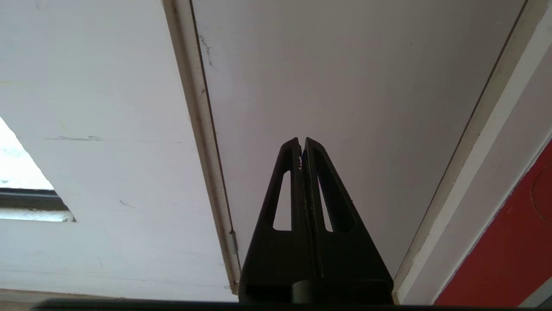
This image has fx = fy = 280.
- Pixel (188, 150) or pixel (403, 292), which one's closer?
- Pixel (188, 150)
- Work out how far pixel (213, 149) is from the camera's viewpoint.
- Around 637mm
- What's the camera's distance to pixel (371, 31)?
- Around 459mm
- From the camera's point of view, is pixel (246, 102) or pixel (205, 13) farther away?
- Pixel (246, 102)
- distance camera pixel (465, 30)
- Around 447mm
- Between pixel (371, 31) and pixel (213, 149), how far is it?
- Around 397mm
